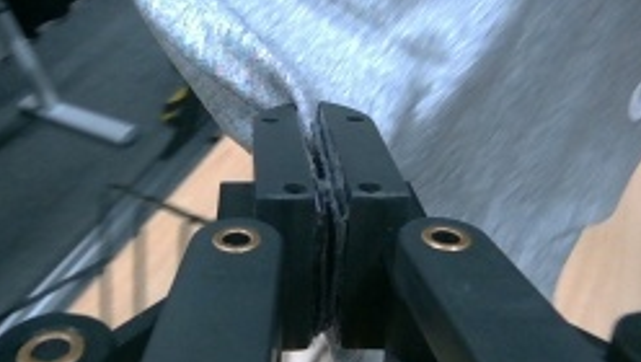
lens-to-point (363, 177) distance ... 9.5 cm.
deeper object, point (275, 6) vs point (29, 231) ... Point (29, 231).
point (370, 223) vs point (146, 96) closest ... Point (370, 223).
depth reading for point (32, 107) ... 177.7 cm.
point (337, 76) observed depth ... 16.9 cm.
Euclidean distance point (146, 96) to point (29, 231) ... 59.0 cm.
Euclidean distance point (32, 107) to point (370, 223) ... 196.2 cm.
